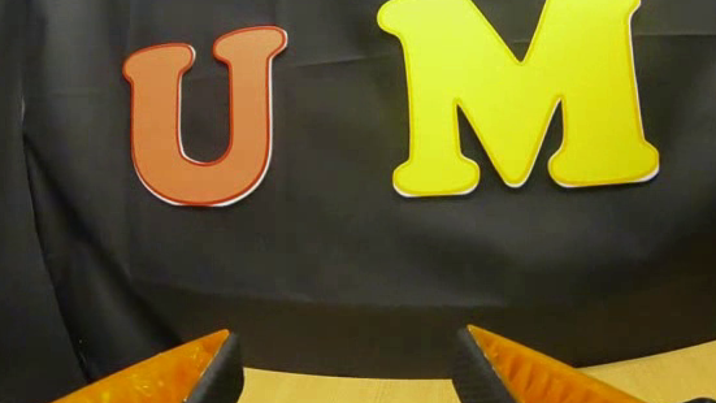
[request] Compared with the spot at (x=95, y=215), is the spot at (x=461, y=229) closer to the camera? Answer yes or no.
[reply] yes
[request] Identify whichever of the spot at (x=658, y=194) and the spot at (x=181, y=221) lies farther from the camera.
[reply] the spot at (x=181, y=221)
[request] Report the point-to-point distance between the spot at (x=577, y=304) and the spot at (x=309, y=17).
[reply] 541 millimeters
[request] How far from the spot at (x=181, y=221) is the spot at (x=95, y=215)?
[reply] 178 millimeters
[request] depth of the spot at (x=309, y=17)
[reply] 451 millimeters
